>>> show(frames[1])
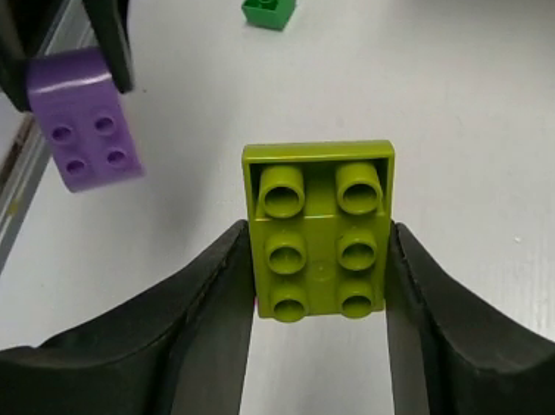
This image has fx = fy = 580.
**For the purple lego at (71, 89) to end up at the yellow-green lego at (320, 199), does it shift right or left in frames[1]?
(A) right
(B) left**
(A) right

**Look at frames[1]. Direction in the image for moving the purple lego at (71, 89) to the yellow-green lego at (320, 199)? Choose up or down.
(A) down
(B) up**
(A) down

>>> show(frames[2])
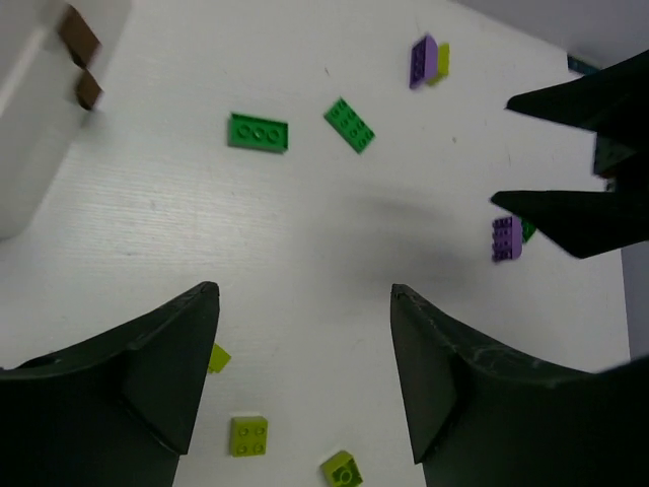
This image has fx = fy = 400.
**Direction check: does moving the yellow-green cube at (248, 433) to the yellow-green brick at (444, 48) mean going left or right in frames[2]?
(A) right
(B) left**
(A) right

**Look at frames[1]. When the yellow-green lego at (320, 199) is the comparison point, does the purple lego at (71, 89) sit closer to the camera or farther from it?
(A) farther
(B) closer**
(A) farther

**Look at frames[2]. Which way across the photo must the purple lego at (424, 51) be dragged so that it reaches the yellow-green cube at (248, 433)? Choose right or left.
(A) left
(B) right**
(A) left

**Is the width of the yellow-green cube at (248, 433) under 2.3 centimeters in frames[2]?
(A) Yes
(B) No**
(B) No

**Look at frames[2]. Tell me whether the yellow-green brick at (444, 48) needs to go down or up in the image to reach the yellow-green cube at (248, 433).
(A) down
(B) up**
(A) down

